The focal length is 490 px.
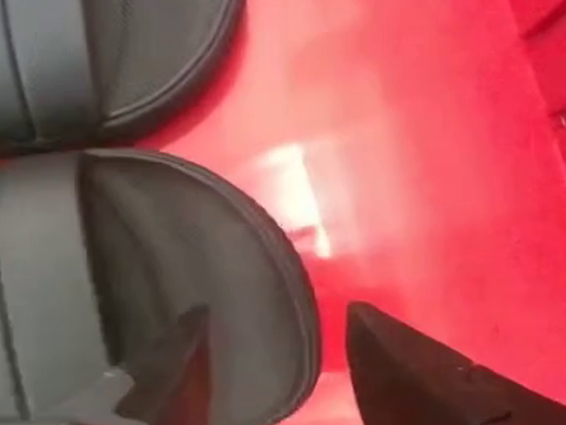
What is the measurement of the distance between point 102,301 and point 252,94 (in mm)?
103

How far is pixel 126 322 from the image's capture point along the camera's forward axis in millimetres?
135

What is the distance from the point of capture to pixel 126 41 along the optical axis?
0.157m

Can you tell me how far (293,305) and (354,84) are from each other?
95mm

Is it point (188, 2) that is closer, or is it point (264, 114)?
point (188, 2)

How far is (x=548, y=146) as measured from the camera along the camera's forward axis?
0.647ft

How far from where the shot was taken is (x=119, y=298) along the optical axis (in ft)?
0.446

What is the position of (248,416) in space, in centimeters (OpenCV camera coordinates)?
(-1.1, 6.2, 14.6)

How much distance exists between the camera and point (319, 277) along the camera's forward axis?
0.190 metres

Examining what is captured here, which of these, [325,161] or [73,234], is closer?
[73,234]

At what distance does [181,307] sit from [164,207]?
3.1 centimetres

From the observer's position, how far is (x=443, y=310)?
191mm

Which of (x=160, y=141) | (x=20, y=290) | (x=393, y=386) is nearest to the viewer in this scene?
(x=393, y=386)

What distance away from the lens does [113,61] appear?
157 mm

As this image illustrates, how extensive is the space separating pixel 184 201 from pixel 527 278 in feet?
0.433

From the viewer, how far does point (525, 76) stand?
20.0cm

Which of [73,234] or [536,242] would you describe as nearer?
[73,234]

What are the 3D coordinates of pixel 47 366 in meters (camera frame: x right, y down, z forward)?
(-0.062, 0.041, 0.122)

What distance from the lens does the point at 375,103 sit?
198mm

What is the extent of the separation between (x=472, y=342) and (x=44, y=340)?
150 mm

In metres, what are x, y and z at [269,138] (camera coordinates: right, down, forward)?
(-0.006, -0.028, 0.194)

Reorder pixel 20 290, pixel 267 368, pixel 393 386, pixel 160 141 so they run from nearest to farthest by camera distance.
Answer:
pixel 393 386
pixel 20 290
pixel 267 368
pixel 160 141

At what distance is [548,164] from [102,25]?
0.168 m
